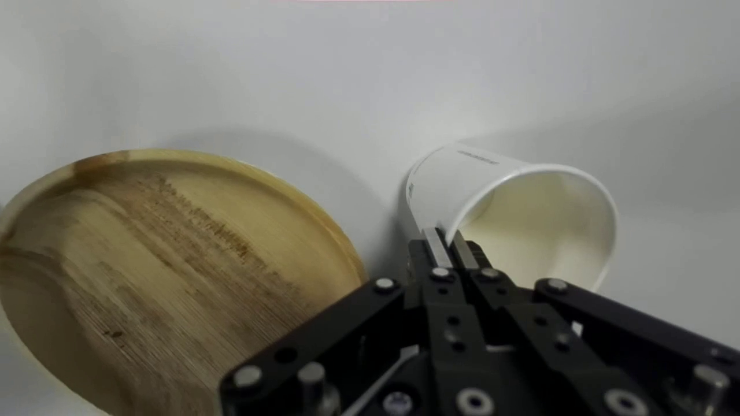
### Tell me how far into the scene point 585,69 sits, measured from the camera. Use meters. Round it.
0.22 metres

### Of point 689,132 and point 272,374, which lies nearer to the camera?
point 272,374

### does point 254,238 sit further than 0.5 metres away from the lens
no

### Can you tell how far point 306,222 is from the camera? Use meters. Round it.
0.26 metres

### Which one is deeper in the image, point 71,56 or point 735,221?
point 735,221

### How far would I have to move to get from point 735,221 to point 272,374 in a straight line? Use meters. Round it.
0.32 metres

